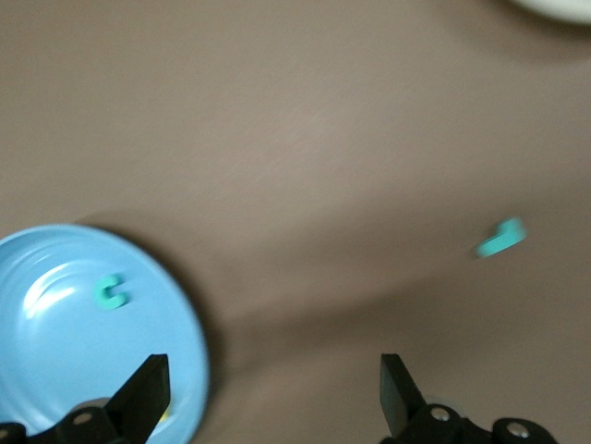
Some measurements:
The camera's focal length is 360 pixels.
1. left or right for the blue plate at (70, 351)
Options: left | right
left
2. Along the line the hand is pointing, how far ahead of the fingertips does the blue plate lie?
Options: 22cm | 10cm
10cm
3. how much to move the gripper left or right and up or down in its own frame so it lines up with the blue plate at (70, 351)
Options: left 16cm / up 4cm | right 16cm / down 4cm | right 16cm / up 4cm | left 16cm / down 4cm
left 16cm / down 4cm
